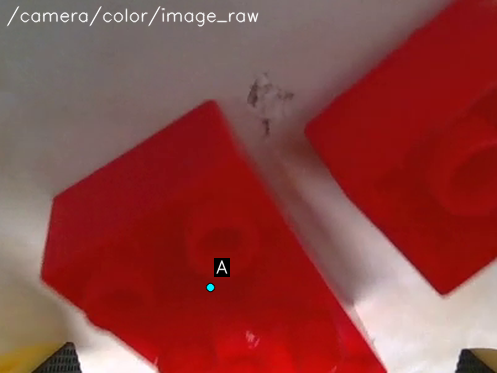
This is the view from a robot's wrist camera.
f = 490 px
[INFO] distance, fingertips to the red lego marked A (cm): 3.1
